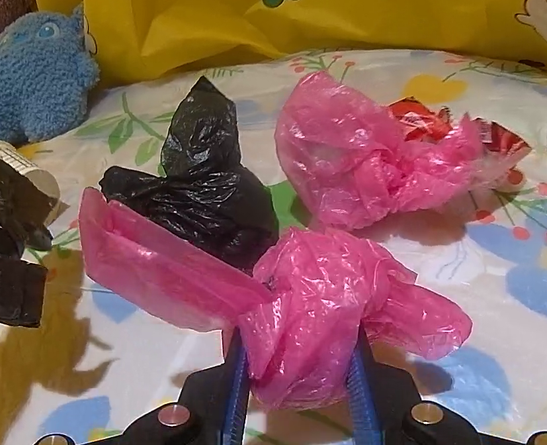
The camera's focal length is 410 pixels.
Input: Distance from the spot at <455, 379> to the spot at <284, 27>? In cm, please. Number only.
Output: 44.0
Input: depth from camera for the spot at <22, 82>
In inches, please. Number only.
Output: 15.2
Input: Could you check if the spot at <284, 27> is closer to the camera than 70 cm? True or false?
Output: True
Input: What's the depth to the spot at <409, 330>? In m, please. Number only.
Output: 0.119
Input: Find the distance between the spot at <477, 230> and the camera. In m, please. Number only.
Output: 0.214
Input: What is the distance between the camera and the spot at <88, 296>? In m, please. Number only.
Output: 0.216
